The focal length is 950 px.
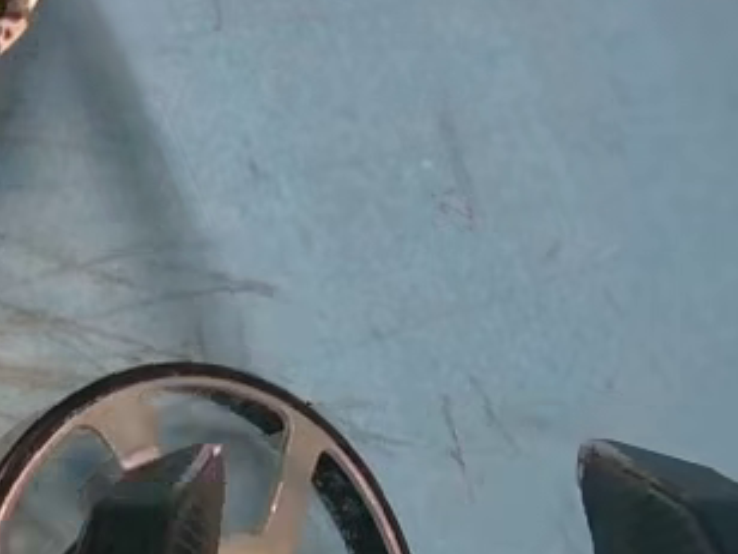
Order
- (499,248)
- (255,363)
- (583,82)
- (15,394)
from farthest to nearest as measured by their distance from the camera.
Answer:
(583,82)
(499,248)
(255,363)
(15,394)

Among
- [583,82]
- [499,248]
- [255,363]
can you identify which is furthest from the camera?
[583,82]

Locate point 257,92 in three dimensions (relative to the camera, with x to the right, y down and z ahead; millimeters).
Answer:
(-25, -40, 209)

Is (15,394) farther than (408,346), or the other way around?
(408,346)

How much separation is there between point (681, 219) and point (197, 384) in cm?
16.2

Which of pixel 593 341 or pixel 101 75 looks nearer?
pixel 101 75

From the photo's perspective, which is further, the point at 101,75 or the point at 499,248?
the point at 499,248

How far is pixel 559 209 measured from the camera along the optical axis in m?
0.243

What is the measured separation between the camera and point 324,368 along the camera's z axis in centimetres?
19.1

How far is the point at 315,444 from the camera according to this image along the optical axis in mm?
164

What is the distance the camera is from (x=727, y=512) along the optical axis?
0.080 meters

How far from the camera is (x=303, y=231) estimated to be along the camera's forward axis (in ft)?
0.661

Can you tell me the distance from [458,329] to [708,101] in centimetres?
12.8

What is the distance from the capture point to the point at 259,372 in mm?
183

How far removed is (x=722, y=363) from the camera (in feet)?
0.839

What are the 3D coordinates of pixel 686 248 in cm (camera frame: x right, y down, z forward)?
(8.5, -0.7, 26.4)

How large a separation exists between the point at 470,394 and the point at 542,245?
0.048 metres

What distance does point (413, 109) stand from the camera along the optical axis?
23.0 cm

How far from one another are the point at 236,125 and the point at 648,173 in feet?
0.399

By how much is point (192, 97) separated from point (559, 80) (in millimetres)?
107

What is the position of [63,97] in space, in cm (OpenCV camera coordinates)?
(-6.0, -3.5, 18.5)

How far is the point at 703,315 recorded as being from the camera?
258 mm

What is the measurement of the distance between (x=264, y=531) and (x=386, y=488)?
0.127ft
